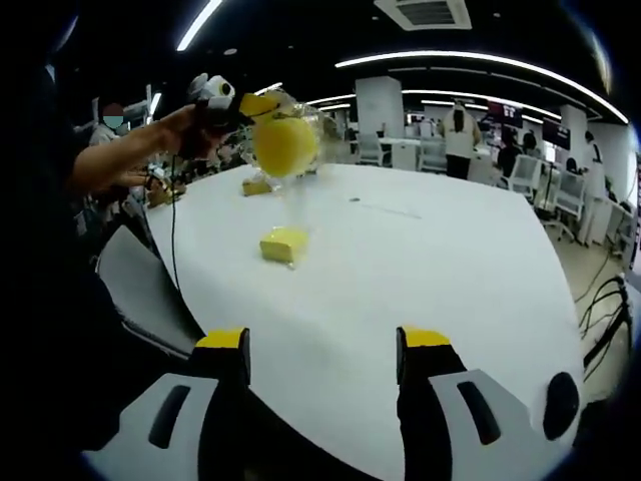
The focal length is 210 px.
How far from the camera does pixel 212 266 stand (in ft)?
1.451

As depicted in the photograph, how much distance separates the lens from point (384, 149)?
3.191m

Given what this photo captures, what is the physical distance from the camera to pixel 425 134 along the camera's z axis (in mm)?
4586

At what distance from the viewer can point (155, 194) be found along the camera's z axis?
3.538 ft

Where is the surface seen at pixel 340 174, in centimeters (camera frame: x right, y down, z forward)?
(9.3, -32.9, 108.4)

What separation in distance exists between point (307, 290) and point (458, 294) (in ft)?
0.847

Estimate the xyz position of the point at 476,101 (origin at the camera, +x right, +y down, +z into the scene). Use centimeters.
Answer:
(463.9, -409.2, 411.9)

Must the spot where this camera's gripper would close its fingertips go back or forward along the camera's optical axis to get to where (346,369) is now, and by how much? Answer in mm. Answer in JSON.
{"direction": "forward", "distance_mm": 91}

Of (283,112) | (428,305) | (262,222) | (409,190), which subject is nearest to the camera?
(283,112)

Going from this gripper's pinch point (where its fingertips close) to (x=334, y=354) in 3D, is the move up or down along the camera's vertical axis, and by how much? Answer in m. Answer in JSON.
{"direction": "down", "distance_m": 0.093}

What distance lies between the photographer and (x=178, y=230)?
66.2cm

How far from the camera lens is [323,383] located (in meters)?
0.204

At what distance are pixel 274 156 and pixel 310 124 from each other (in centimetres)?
5.5

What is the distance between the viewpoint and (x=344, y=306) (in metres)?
0.313

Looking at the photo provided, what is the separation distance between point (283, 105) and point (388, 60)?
541.2 cm

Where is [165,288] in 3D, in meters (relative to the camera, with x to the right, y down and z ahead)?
(-0.353, 0.115, 0.372)

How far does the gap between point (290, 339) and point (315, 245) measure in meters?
0.251

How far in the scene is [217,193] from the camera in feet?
3.505

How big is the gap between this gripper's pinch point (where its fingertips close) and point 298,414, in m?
0.147

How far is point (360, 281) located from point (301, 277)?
10.7 cm

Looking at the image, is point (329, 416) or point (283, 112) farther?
point (283, 112)

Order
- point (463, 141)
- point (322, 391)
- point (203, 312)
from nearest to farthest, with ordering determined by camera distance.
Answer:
1. point (322, 391)
2. point (203, 312)
3. point (463, 141)

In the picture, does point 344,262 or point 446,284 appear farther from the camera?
point 344,262

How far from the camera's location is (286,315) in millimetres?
307

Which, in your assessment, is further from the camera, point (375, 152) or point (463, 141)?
point (375, 152)

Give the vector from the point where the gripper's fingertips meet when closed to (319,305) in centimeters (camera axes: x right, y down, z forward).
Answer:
(-1.5, 5.1, 19.3)

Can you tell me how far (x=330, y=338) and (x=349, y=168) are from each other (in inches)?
43.76
